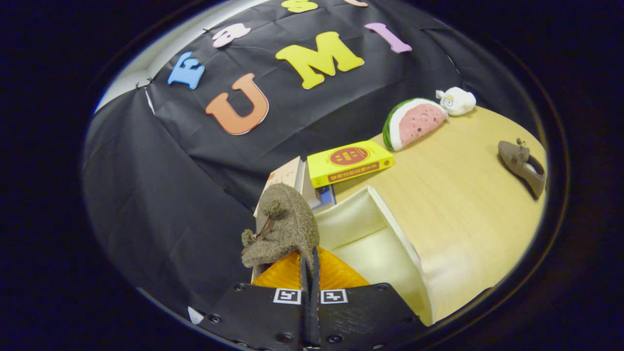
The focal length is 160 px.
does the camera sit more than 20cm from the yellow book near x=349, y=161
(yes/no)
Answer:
yes
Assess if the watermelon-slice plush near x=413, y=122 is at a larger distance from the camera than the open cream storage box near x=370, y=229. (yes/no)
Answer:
yes
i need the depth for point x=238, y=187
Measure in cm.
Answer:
About 90.2cm.
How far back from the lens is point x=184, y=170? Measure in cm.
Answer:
Looks like 66.8cm.
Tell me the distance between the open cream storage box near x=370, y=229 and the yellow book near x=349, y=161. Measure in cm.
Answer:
Best guess: 26.7cm.
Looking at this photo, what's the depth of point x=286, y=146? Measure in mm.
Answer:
Point x=286, y=146 sits about 784mm away.
